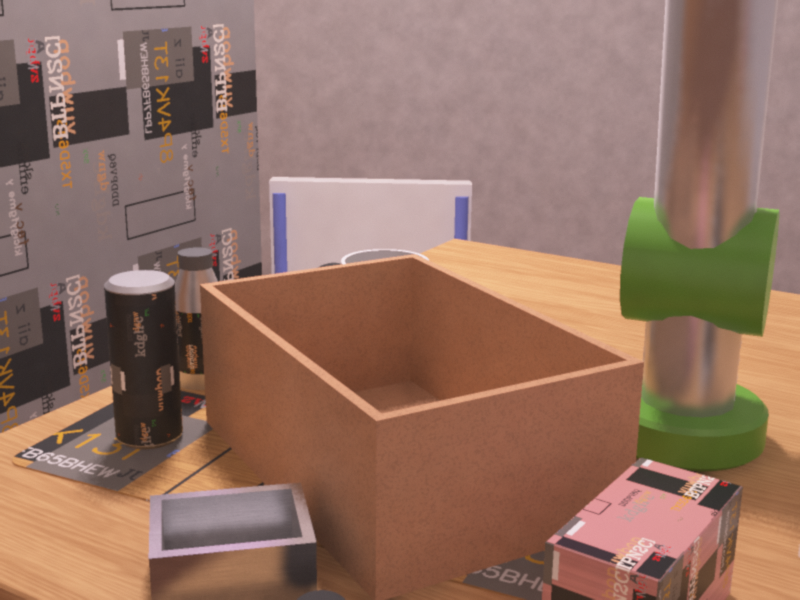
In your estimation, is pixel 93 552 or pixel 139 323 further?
pixel 139 323

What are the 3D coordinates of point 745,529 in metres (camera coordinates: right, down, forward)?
(0.238, 0.158, 0.745)

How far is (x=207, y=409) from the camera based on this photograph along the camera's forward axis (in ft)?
2.938

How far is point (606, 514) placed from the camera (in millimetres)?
612

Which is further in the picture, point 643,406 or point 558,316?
point 558,316

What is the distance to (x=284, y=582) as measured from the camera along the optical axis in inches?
25.37

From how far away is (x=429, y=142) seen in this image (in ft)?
12.050

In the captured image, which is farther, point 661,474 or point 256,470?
point 256,470

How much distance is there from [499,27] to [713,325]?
288.4 centimetres

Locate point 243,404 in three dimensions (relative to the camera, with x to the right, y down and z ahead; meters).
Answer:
(-0.118, 0.079, 0.815)

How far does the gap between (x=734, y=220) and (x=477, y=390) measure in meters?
0.245

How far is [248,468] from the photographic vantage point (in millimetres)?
822

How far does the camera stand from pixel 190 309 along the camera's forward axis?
944 millimetres

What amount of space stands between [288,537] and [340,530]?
47mm

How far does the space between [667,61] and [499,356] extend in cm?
25.6

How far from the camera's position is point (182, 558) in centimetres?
62.6

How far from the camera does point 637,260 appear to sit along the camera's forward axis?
80.7 cm
